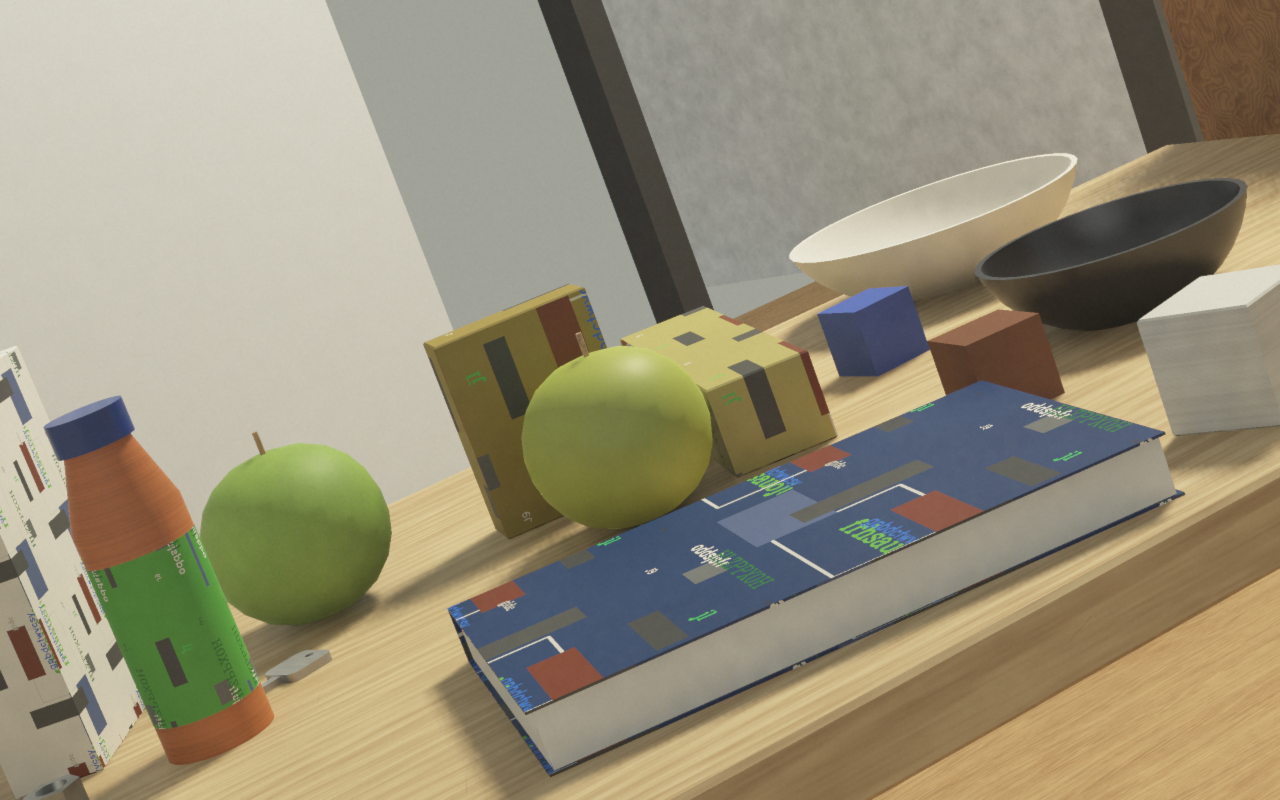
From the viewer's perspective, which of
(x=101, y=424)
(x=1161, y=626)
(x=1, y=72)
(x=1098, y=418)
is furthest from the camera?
(x=1, y=72)

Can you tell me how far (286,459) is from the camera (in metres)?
0.932

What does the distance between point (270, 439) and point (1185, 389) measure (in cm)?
269.5

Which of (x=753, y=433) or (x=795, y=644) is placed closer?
(x=795, y=644)

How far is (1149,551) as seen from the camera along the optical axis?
680 mm

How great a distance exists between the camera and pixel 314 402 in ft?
11.070

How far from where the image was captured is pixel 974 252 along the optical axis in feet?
3.603

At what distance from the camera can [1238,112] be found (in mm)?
1307

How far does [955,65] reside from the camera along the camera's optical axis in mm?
5568

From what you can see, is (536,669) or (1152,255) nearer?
(536,669)

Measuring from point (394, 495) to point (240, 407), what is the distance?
279 millimetres

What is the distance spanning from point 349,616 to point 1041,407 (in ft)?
1.056

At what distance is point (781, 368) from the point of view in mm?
927

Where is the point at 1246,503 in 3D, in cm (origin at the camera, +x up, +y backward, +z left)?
(-3.2, -69.4, -19.0)

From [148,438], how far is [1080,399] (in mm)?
2577

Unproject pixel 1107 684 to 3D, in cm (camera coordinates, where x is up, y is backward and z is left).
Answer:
(-35.3, -274.7, -58.0)

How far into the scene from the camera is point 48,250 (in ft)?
10.508
